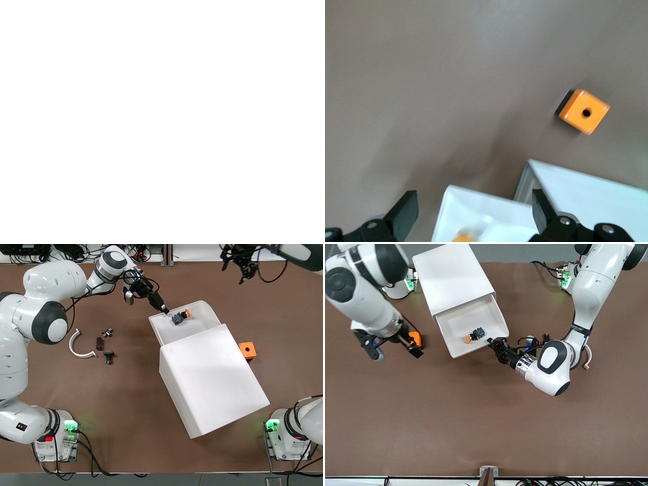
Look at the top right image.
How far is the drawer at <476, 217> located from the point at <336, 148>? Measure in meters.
Roughly 0.441 m.
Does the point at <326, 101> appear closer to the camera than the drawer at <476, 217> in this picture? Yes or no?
No.
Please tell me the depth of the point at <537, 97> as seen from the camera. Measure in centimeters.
Its depth is about 48.5 cm.
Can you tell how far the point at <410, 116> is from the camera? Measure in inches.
About 19.4 in.
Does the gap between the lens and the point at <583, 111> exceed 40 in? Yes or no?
No.
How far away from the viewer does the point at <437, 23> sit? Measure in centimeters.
Estimated at 44.5 cm.
